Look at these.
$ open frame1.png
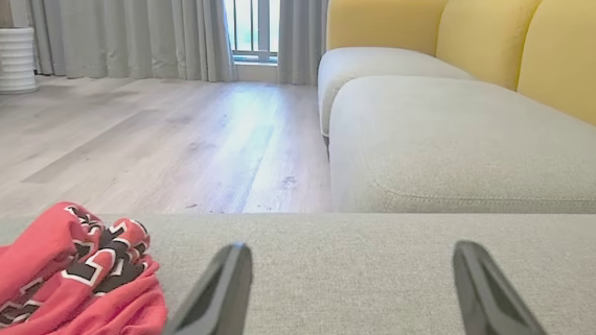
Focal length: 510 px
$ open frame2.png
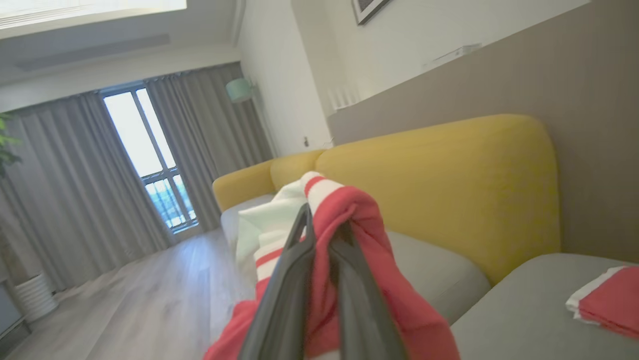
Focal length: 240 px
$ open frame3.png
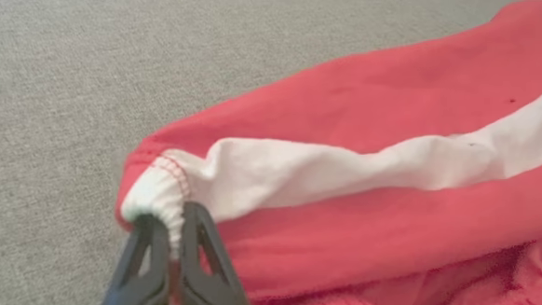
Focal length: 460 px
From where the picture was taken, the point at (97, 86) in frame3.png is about 19 centimetres away.
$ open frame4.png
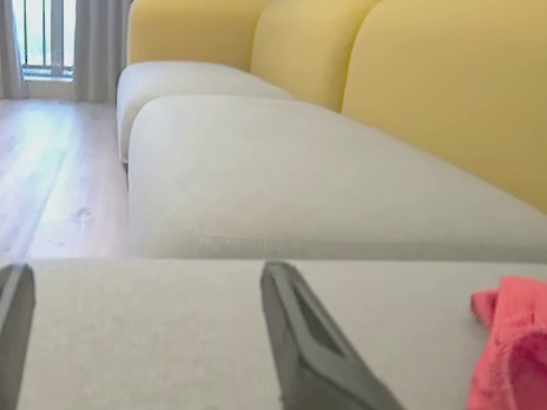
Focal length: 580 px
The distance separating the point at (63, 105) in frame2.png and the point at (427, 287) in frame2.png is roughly 397 centimetres.
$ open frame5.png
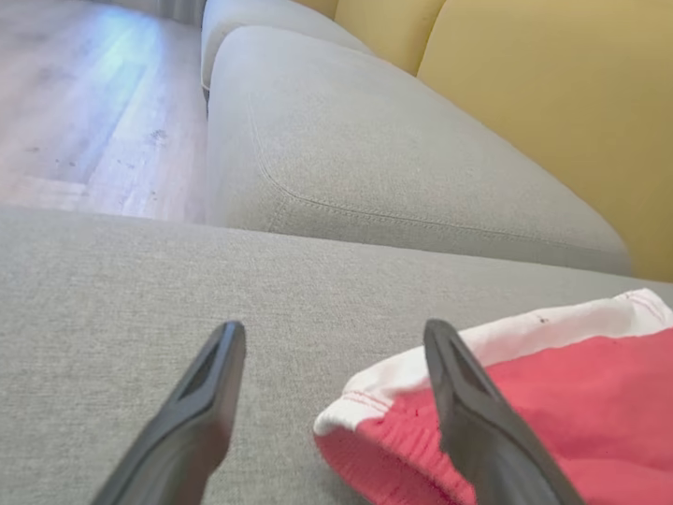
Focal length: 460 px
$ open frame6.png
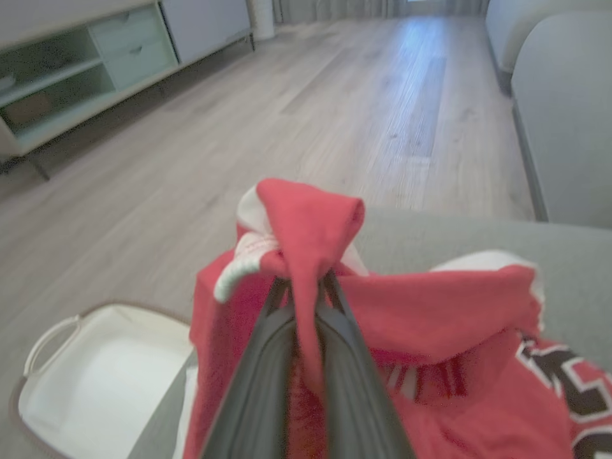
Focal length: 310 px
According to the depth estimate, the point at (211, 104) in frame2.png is 326 centimetres from the camera.
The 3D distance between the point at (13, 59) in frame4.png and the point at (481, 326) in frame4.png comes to 365 centimetres.
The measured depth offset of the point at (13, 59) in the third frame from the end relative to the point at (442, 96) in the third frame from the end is 217 centimetres.
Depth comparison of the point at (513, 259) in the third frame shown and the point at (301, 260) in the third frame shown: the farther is the point at (513, 259) in the third frame shown.
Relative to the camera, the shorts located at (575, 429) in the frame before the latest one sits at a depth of 17 centimetres.
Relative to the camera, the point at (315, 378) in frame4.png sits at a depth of 8 centimetres.
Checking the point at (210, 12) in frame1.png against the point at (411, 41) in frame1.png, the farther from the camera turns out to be the point at (210, 12) in frame1.png.
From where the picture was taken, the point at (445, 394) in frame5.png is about 9 centimetres away.
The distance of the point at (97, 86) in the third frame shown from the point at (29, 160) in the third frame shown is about 5 centimetres.
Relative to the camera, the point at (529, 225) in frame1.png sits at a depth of 46 centimetres.
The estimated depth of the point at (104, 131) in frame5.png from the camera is 133 centimetres.
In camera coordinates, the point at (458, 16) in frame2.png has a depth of 105 centimetres.
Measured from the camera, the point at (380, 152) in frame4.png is 108 centimetres away.
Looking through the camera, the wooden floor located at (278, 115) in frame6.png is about 153 centimetres away.
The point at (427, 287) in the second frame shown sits 60 centimetres from the camera.
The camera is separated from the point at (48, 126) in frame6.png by 130 centimetres.
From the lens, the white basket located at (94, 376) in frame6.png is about 54 centimetres away.
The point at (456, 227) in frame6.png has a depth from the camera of 32 centimetres.
